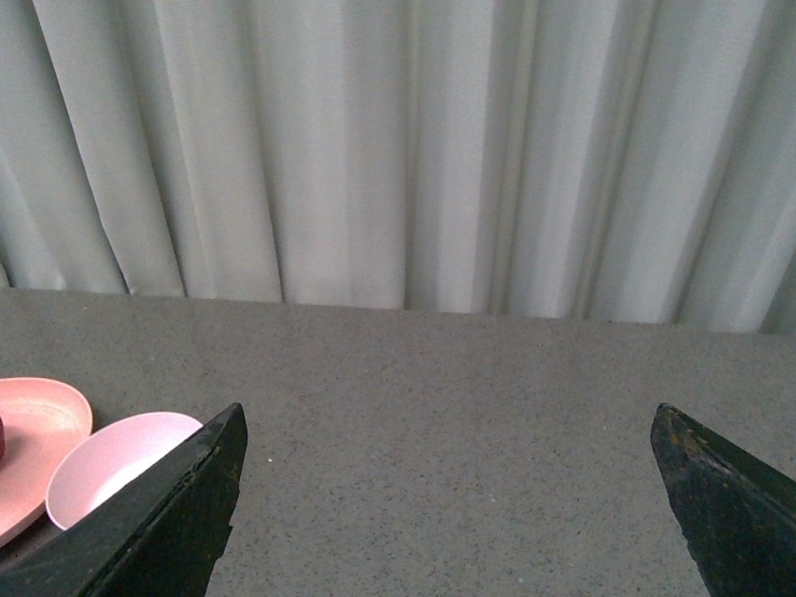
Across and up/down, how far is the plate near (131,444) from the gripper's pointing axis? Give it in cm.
It's 24.5 cm left and 25.6 cm down in the gripper's frame.
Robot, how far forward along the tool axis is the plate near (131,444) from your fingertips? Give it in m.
It's 0.238 m.
